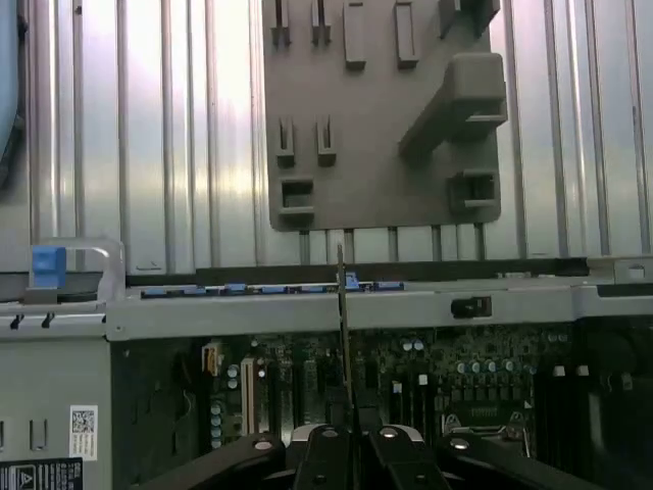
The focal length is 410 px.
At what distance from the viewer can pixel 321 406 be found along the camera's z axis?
0.335 meters

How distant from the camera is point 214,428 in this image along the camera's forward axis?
0.326 m

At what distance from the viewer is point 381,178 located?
14.10 inches

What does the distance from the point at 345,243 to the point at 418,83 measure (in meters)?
0.158

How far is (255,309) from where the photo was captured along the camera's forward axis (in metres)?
0.189

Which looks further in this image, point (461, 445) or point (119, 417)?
point (119, 417)

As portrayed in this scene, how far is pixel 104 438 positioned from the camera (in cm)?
18.9

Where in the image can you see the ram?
(342, 327)

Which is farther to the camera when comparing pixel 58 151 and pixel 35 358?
pixel 58 151

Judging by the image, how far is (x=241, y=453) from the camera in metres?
0.102

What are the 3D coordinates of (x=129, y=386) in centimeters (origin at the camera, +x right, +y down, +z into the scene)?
(-10.2, 7.1, 20.9)

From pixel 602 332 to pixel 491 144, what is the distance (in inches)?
7.16

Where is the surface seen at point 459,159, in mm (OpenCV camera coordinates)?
(120, -81, 361)

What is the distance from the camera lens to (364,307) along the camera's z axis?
19.1 cm

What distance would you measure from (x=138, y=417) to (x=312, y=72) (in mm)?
300

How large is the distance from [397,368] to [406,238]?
0.113 metres

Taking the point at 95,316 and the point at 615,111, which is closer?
the point at 95,316

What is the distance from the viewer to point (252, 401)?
0.321 metres
